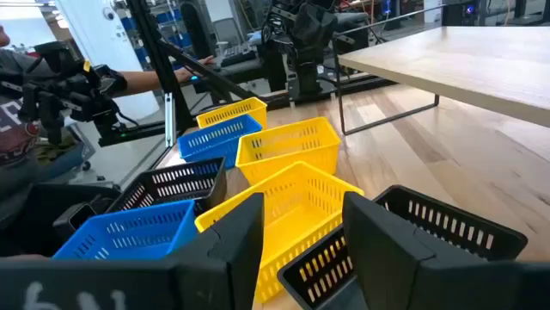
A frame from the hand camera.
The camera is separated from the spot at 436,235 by 25.7 cm.
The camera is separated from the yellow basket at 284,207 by 37.4 cm.
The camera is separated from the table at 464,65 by 29.1 cm.
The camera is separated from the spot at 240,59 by 133.6 cm.
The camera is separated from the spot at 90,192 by 55.0 cm.
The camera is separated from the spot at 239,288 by 6.5 cm.
